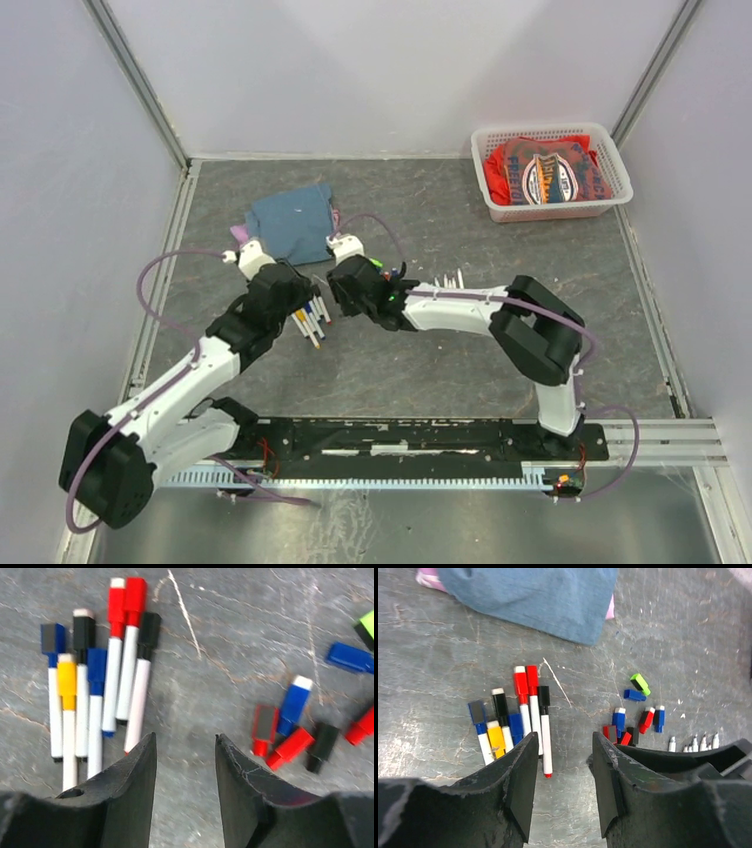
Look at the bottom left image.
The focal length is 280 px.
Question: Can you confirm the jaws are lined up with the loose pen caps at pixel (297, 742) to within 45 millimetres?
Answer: No.

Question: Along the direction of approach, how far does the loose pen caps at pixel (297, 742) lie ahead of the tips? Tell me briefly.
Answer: Close to 15 millimetres.

